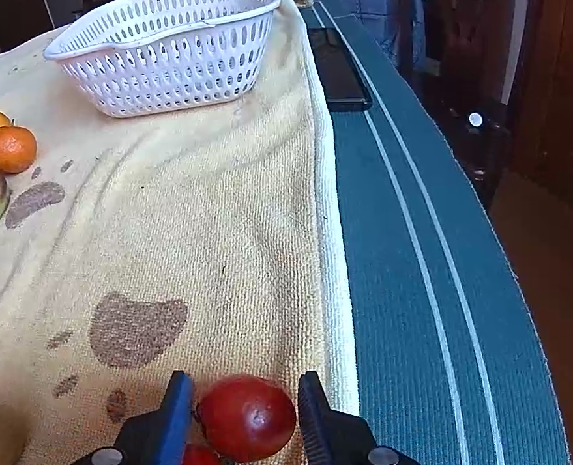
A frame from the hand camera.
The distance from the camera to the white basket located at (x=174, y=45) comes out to 209 millimeters.
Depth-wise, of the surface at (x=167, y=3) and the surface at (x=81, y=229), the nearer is the surface at (x=81, y=229).
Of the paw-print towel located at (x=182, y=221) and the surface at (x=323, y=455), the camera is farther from the paw-print towel located at (x=182, y=221).
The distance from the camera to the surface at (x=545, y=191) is 1264 millimeters.
